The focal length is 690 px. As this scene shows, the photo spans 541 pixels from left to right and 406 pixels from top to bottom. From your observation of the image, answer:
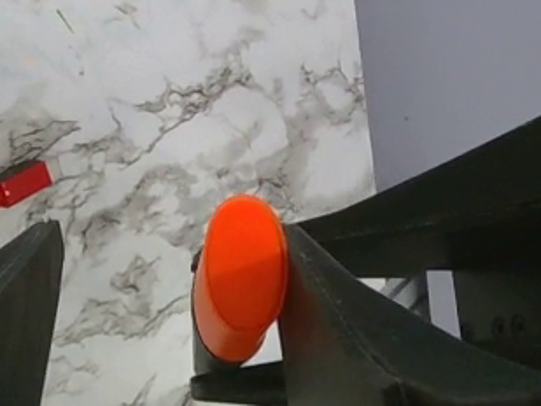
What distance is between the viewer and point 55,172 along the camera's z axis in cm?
30.4

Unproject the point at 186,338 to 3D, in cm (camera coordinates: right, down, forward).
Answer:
(-4.8, 7.6, 38.7)

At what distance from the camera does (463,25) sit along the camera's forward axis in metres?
0.550

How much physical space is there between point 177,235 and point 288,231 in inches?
9.63

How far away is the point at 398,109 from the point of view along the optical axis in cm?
59.9

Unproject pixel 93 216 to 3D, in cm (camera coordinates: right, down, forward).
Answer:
(-8.5, 0.6, 32.5)

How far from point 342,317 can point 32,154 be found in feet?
0.759

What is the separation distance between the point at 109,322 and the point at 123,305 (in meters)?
0.012

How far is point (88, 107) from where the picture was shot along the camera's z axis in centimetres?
31.8

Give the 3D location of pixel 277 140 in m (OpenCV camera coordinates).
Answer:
(0.004, -0.041, 0.455)

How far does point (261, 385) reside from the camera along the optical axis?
6.39 inches

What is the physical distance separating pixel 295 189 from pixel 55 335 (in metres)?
0.213

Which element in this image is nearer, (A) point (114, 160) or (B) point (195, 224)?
(A) point (114, 160)

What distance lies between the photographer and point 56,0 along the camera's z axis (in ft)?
0.976

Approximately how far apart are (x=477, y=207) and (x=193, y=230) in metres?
0.251

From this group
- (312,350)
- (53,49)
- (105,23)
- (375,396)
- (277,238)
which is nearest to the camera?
(375,396)

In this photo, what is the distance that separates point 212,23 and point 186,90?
4.6 centimetres

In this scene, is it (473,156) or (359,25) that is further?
(359,25)

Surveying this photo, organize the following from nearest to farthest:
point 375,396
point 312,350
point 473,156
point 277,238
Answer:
point 375,396
point 312,350
point 277,238
point 473,156

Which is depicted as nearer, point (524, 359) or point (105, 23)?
point (524, 359)

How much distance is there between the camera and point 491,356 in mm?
84

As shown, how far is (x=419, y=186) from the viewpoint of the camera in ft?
0.532

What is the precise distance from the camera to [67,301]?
31.5 cm
